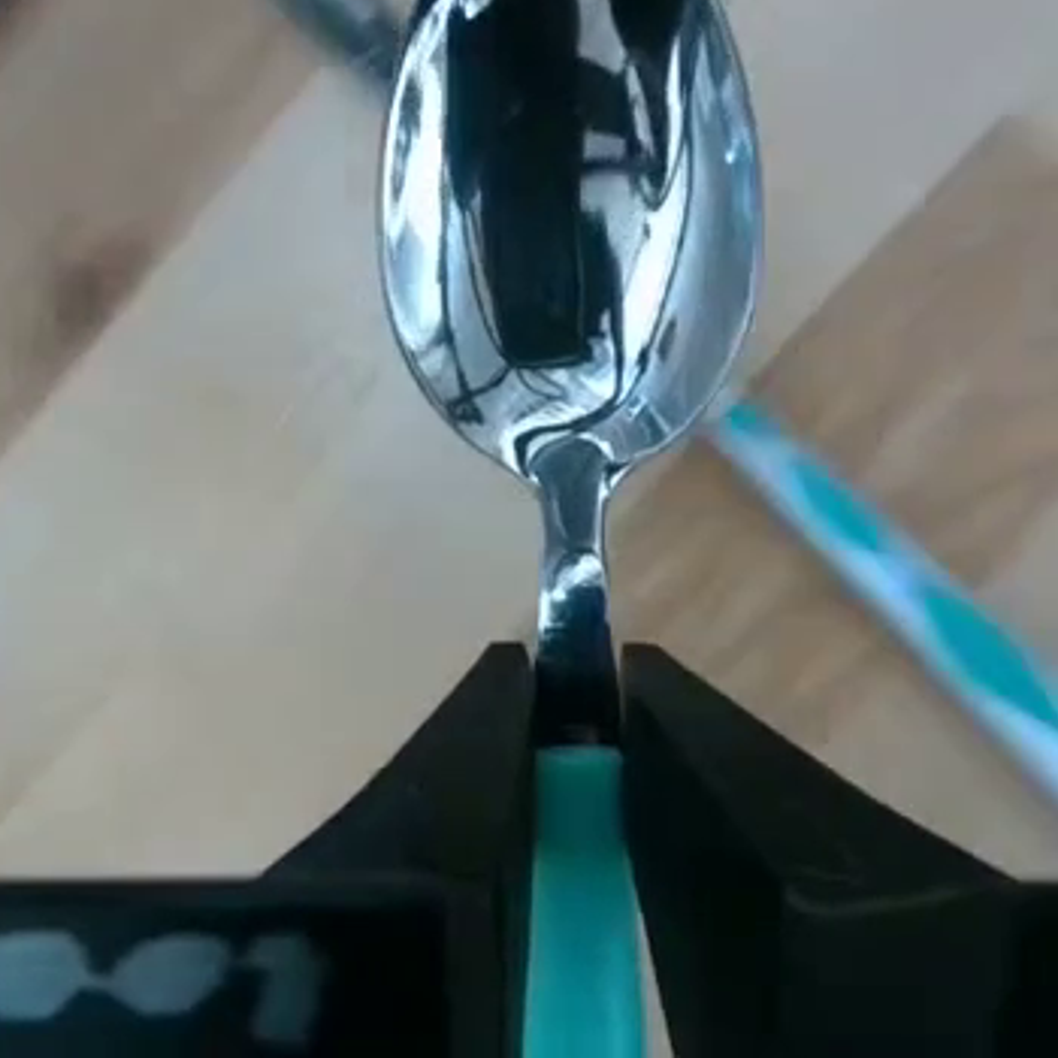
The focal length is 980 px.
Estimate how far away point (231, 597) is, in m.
0.17
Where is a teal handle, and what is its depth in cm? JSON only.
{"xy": [581, 986], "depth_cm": 9.2}
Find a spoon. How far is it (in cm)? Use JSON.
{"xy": [572, 146], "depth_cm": 10.3}
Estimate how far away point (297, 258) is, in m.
0.16
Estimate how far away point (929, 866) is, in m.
0.06
